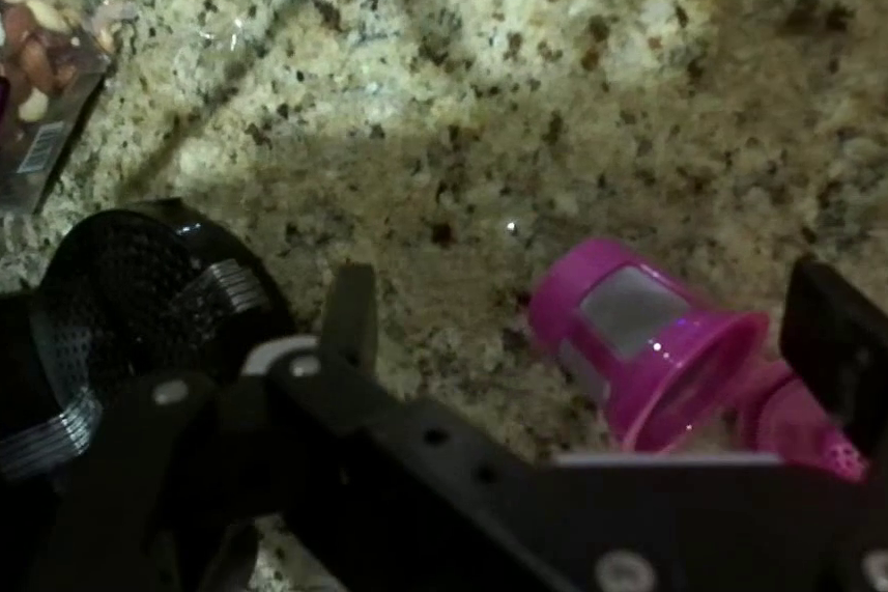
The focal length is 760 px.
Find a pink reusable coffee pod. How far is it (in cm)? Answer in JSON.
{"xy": [656, 351], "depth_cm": 17.5}
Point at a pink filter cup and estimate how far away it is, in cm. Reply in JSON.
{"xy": [784, 424], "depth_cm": 20.3}
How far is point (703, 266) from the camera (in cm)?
21.1
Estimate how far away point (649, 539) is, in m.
0.07
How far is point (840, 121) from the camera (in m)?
0.19
